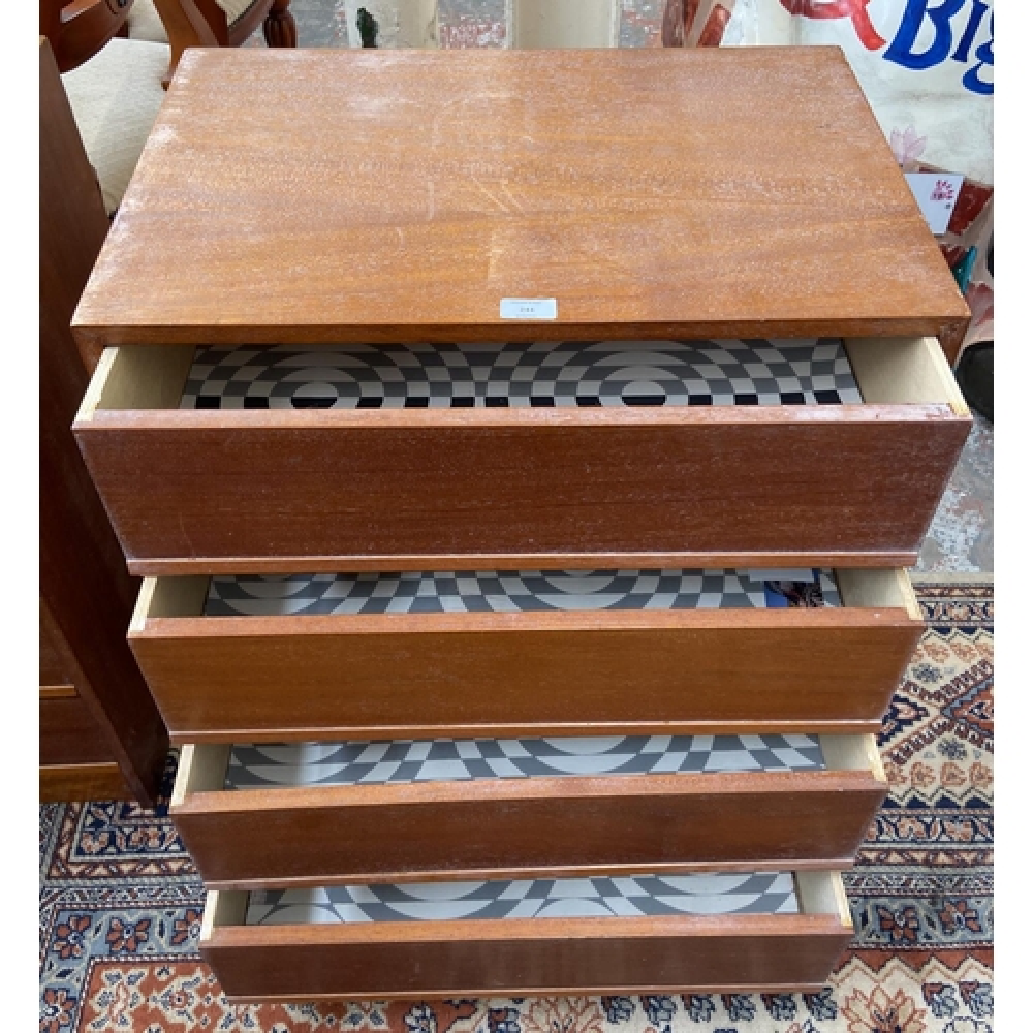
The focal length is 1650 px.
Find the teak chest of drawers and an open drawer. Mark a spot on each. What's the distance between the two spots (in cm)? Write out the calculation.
Teak chest of drawers: pixel (521, 503), depth ≈ 115.4 cm
Open drawer: pixel (521, 451), depth ≈ 111.7 cm
Gap in the image plane ≈ 3.5 cm
Depth gap = 115.4 - 111.7 = 3.7 cm
Straight-line distance = √(gap in the image plane² + depth gap²) = √(3.5² + 3.7²) = 5.1 cm
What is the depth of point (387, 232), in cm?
117.2
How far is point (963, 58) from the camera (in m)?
1.688
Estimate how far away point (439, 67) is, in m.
1.315
